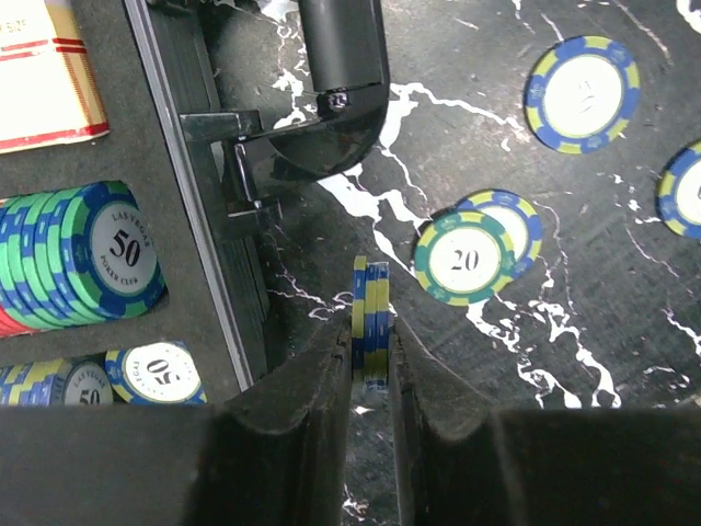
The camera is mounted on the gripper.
the surface at [344, 43] → the surface at [530, 60] length (inches): 2.7
viewer distance to the surface at [562, 175] (inches): 7.0
farther target (the surface at [651, 79], the surface at [138, 149]): surface at [651, 79]
